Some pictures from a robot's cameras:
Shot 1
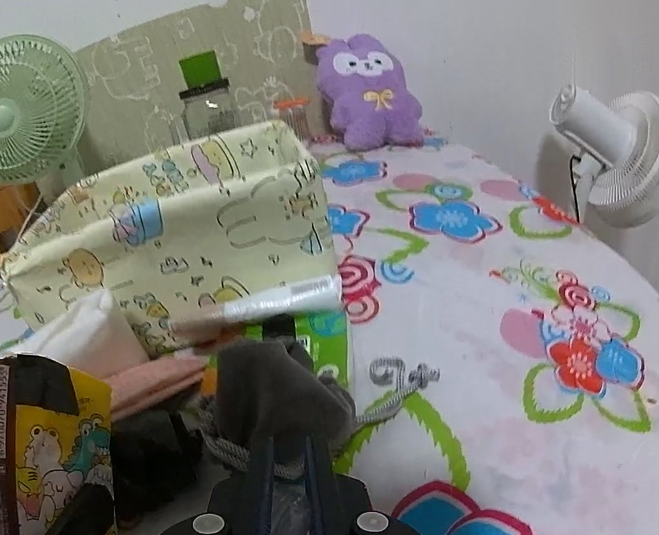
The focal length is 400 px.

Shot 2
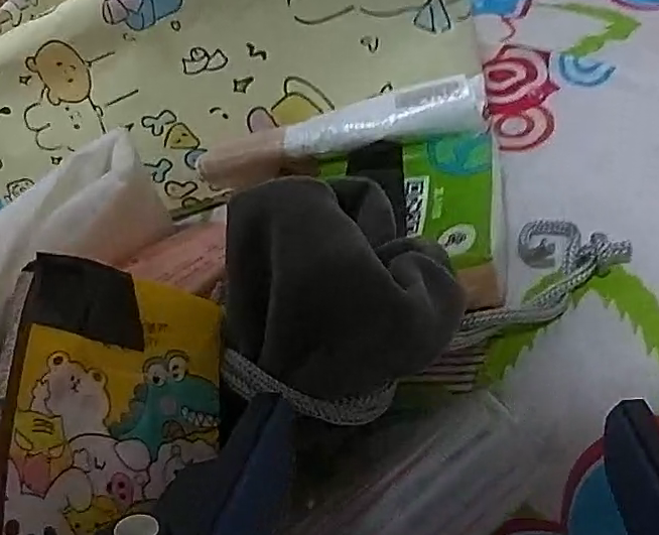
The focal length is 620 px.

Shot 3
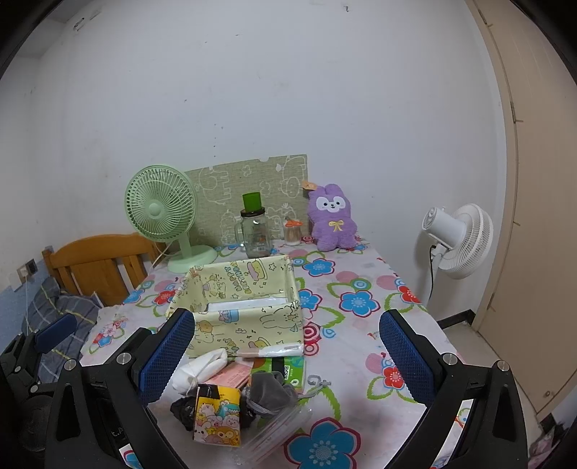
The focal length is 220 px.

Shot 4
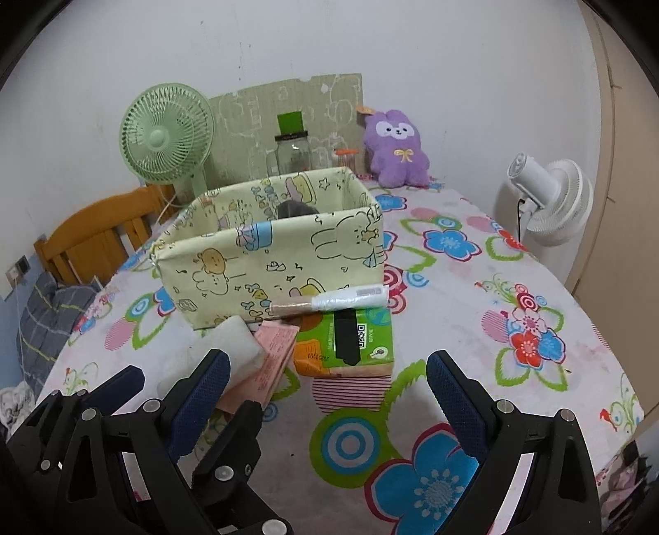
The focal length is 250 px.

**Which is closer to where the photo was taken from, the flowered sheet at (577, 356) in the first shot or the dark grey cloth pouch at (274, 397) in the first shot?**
The dark grey cloth pouch

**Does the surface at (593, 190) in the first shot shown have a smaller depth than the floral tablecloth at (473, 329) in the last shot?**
No

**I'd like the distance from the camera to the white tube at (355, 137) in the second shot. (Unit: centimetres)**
18.4 cm

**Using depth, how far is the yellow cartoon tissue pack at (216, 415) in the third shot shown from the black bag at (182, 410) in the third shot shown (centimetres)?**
5.6 cm

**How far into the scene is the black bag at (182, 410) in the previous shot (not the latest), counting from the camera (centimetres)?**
19.3 cm

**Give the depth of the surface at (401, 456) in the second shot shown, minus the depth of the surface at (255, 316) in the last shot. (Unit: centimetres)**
-8.2 cm

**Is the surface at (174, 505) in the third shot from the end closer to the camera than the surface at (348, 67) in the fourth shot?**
Yes

